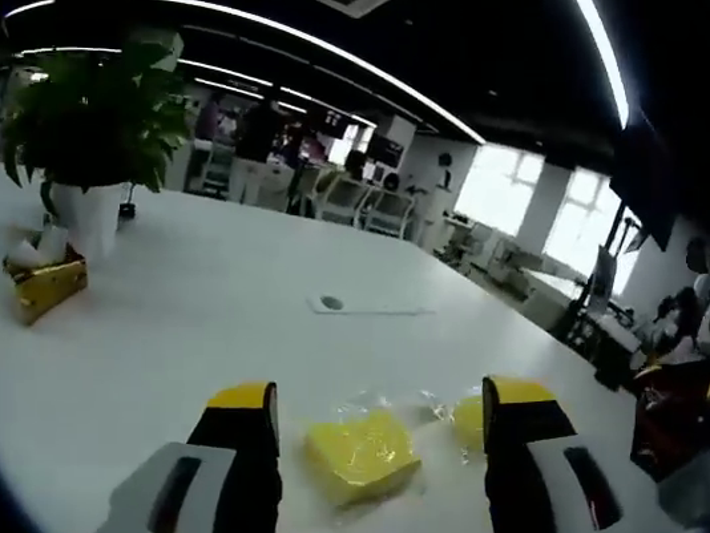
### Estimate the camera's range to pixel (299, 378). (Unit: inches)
Maybe 12.5 in.

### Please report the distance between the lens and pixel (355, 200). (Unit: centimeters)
It's roughly 281.5 cm from the lens.

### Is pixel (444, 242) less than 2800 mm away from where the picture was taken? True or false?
False

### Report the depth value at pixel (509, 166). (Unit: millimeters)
Roughly 4686 mm from the viewpoint.

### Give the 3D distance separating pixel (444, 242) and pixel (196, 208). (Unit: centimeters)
That's roughly 454.9 cm.

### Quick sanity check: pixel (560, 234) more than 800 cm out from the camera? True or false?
False

